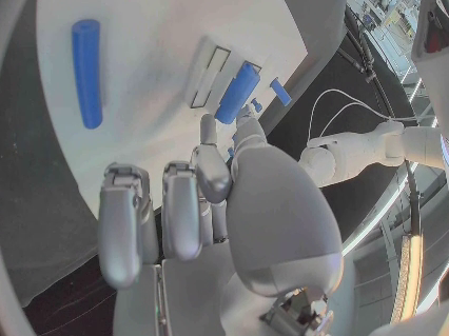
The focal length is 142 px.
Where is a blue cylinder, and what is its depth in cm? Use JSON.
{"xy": [239, 92], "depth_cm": 14.2}
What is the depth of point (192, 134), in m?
0.192
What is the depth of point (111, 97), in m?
0.072
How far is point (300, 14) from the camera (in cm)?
14.6
